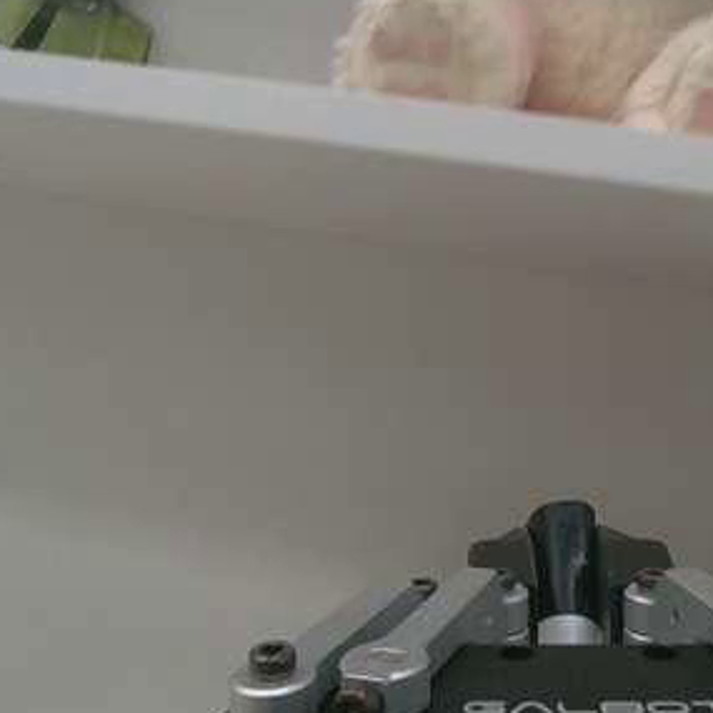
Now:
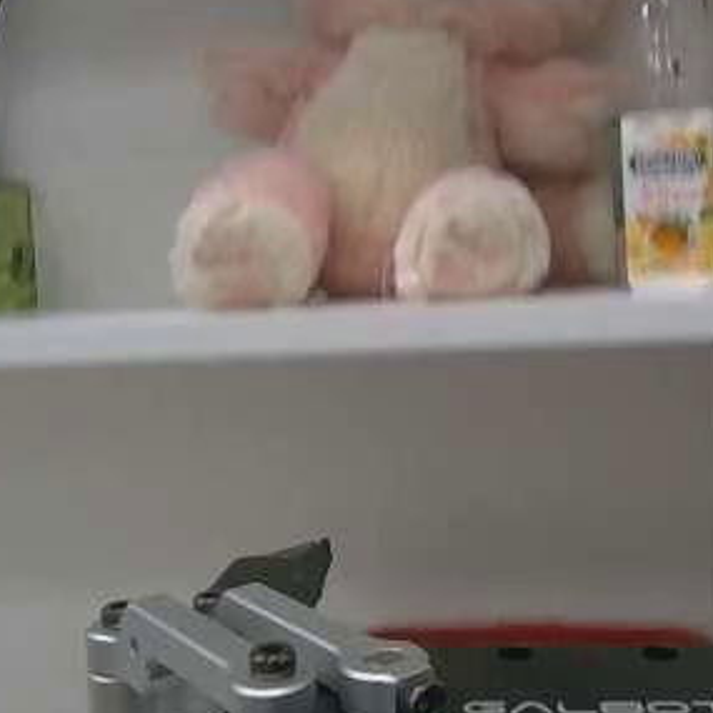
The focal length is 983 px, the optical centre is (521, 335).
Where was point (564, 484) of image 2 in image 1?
[709, 509]
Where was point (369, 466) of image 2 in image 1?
[471, 437]
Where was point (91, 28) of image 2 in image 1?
out of view
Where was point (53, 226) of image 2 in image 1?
hidden
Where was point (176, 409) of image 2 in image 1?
[255, 321]
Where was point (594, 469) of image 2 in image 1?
out of view
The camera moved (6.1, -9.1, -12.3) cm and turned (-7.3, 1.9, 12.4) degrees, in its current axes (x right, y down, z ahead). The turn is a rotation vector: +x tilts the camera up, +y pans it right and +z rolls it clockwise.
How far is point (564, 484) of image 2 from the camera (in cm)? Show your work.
Match in image 1: (709, 509)
Lens distortion: small
Corrected for the turn = (709, 509) rotated by (7.3, -1.9, -12.4) degrees = (693, 342)
Disparity in y = 342 - 484 = -142 px
Pixels from centre = 342 - 335 = 7 px
Depth = (focal length * move down - pixels from centre * move ahead) / disparity = (983 * (-9.1) - 7 * (-12.3)) / (-142) = (-8945.3 - (-86.1)) / (-142) = -8859.2 / (-142) = 62.4 cm
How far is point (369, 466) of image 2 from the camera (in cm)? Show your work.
Match in image 1: (471, 437)
Lens distortion: small
Corrected for the turn = (471, 437) rotated by (7.3, -1.9, -12.4) degrees = (448, 324)
Disparity in y = 324 - 466 = -142 px
Pixels from centre = 324 - 335 = -11 px
Depth = (focal length * move down - pixels from centre * move ahead) / disparity = (983 * (-9.1) - (-11) * (-12.3)) / (-142) = (-8945.3 - 135.3) / (-142) = -9080.6 / (-142) = 63.9 cm
